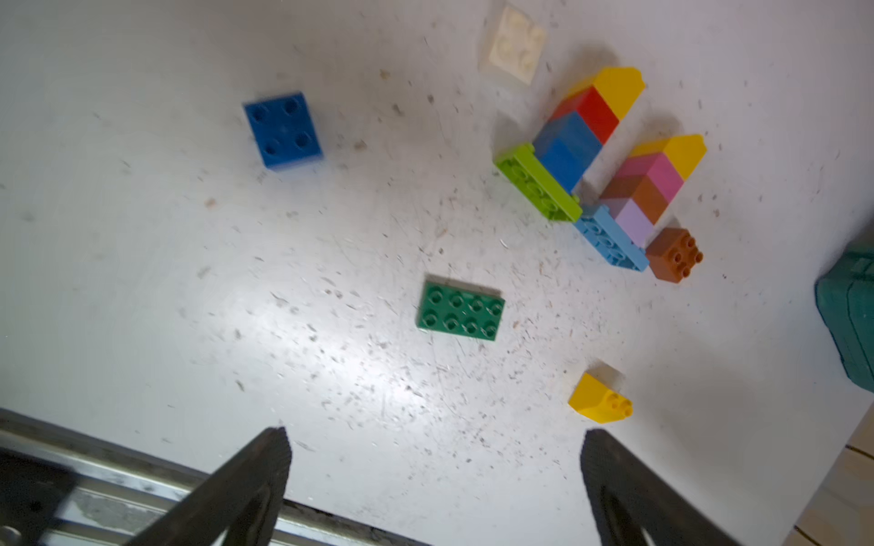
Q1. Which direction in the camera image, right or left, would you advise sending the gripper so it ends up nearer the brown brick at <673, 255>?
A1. right

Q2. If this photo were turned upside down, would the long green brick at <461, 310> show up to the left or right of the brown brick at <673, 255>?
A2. right

